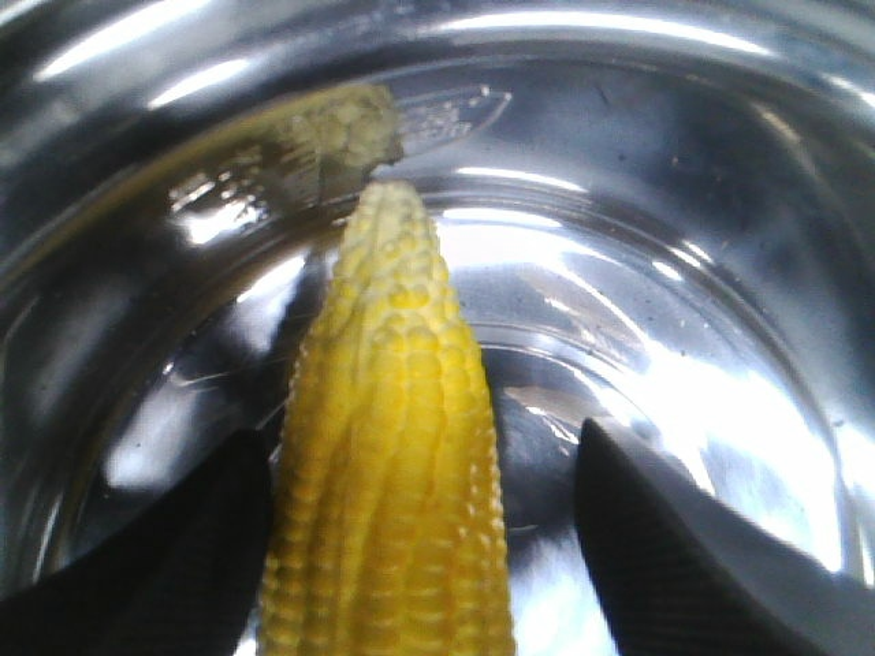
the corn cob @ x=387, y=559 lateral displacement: Left: 0.006 metres.
